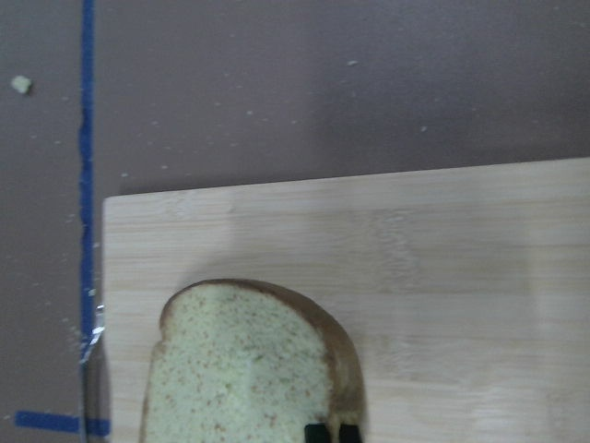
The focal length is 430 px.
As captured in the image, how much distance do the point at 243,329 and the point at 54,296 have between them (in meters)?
0.164

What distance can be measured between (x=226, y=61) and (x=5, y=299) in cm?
21.4

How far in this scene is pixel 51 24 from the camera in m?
0.292

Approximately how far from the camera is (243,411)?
0.172m

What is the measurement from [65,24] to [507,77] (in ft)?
0.913

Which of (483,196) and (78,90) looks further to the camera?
(78,90)

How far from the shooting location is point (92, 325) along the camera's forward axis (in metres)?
0.261

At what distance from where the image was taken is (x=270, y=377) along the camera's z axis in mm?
167

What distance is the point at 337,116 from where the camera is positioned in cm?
22.5

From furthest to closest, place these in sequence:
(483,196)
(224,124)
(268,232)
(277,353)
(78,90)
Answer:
(78,90), (224,124), (268,232), (483,196), (277,353)

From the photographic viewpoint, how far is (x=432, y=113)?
21.1 centimetres

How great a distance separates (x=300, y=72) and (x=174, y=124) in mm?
82

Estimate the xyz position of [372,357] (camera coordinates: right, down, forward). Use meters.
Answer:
(0.035, 0.063, 0.195)

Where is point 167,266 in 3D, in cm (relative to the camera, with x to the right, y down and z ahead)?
(-7.0, 2.5, 23.1)

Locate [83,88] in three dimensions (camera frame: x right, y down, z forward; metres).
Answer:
(-0.139, -0.086, 0.279)

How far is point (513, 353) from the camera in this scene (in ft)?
0.591

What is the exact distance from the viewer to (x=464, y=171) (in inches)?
7.55

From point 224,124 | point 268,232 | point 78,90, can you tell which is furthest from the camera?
point 78,90

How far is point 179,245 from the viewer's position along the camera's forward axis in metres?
0.230

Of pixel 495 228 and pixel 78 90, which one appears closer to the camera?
pixel 495 228

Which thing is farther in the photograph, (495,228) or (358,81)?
(358,81)

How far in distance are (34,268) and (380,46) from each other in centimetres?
25.4

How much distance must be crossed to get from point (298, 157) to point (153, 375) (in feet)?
0.424
